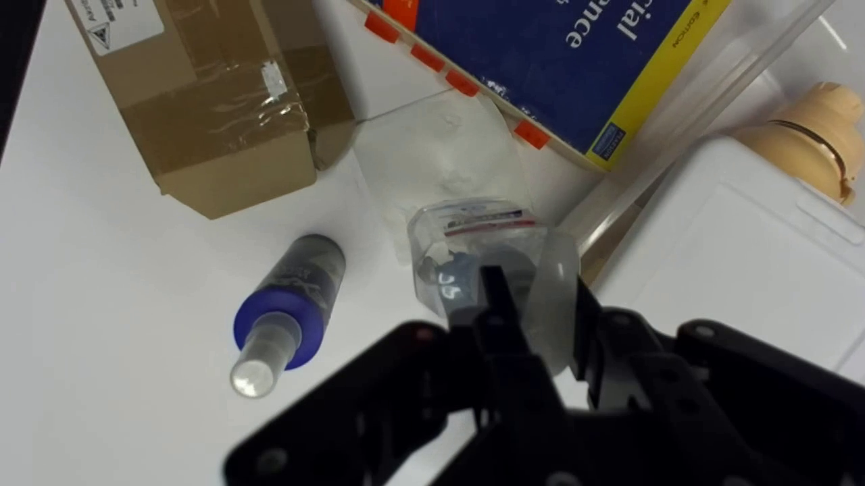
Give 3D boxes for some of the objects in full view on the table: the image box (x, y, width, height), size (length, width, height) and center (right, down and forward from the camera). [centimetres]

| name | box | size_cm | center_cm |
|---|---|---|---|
| blue spray bottle | [230, 235, 115, 163] | [4.7, 3.7, 19.6] | [-8.7, 3.2, 32.2] |

